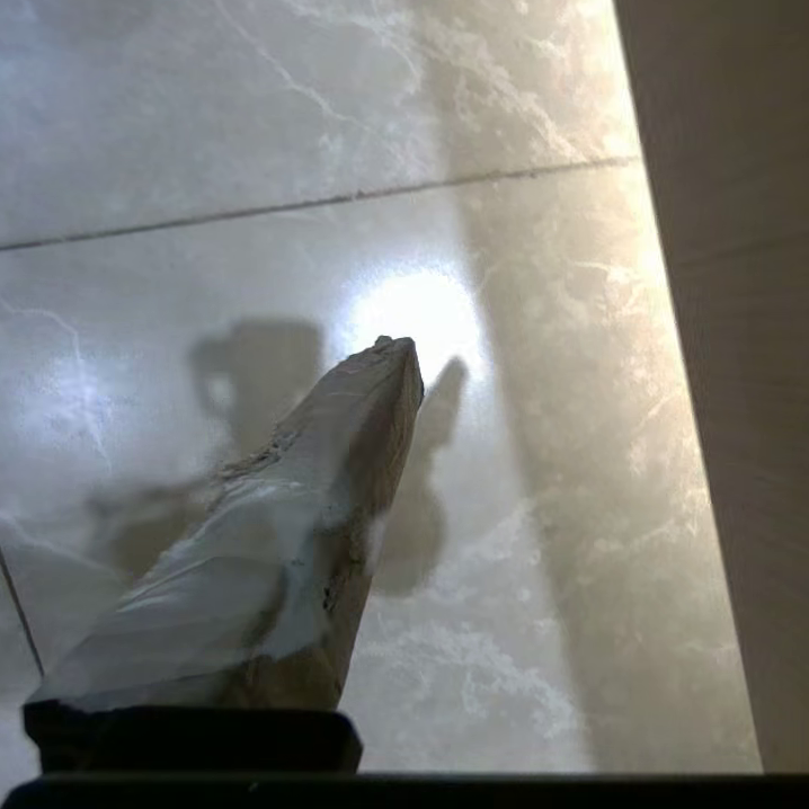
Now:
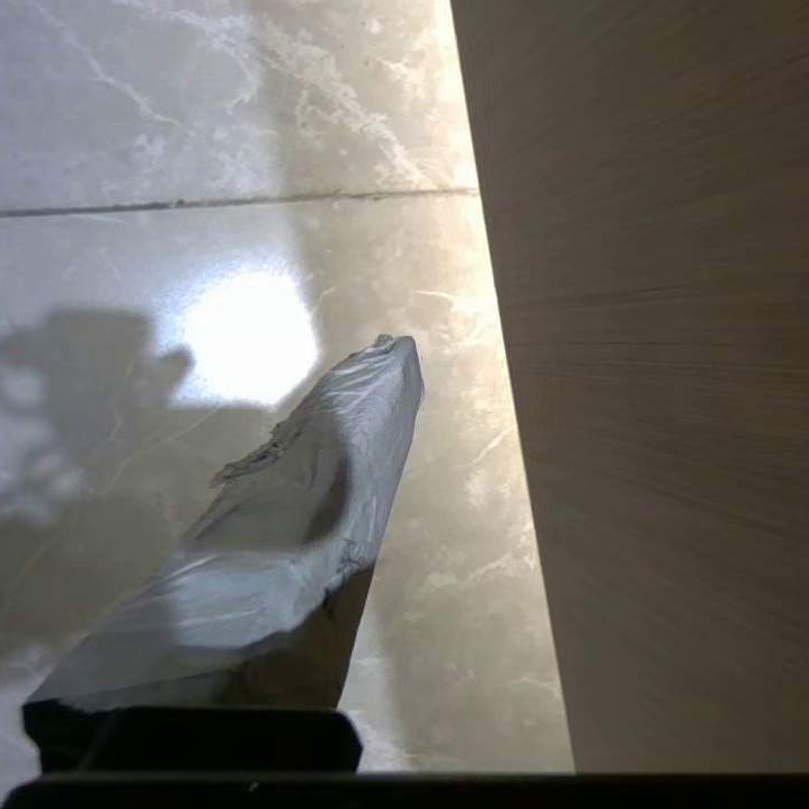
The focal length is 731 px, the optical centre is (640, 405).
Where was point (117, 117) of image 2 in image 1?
[304, 120]
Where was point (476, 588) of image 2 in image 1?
[640, 554]
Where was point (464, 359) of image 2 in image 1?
[621, 329]
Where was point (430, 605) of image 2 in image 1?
[599, 570]
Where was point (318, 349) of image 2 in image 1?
[482, 327]
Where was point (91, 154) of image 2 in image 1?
[284, 157]
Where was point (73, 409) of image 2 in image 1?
[282, 390]
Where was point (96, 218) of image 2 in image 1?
[291, 214]
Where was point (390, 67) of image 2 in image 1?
[538, 45]
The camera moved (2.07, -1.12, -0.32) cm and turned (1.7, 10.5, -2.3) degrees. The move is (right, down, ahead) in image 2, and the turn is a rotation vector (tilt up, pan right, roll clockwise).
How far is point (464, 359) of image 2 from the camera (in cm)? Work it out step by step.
Same point in image 1: (621, 329)
Lens distortion: small
With the camera's turn undone = (621, 329) rotated by (-1.7, -10.5, 2.3) degrees = (488, 346)
Disparity in x = 488 - 464 = 24 px
Pixels from centre = 488 - 640 = -152 px
Depth = (focal length * move right - pixels from centre * move ahead) / disparity = (731 * 2.07 - (-152) * (-0.32)) / 24 = (1513.17 - 48.64) / 24 = 1464.53 / 24 = 61.0 cm
